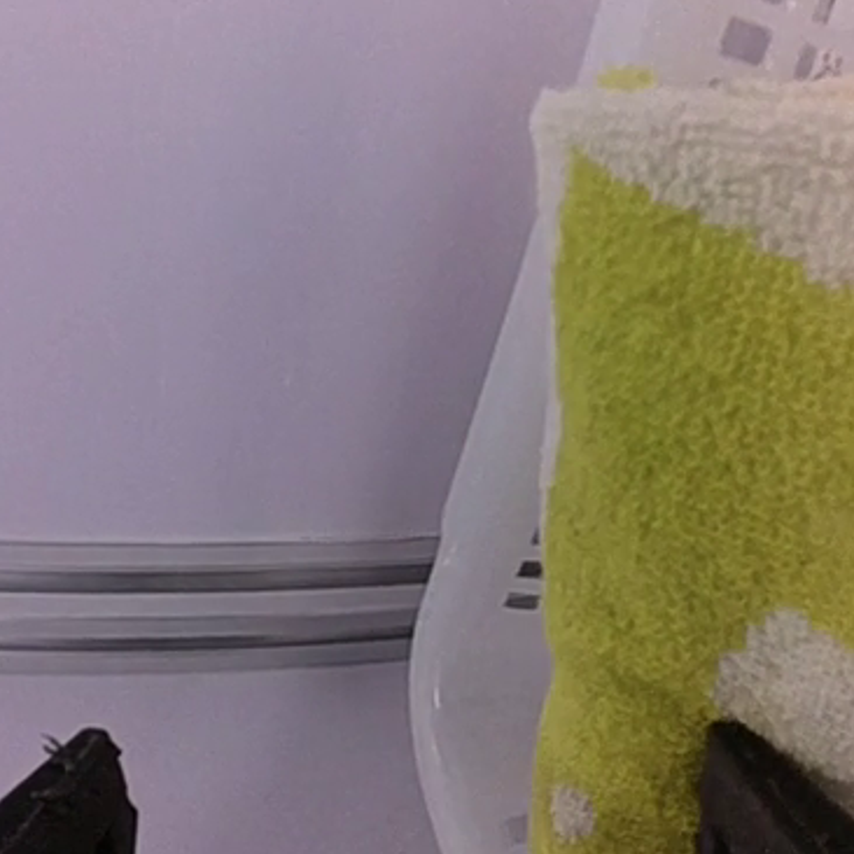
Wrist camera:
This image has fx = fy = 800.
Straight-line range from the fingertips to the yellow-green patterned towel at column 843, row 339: 7.3cm.
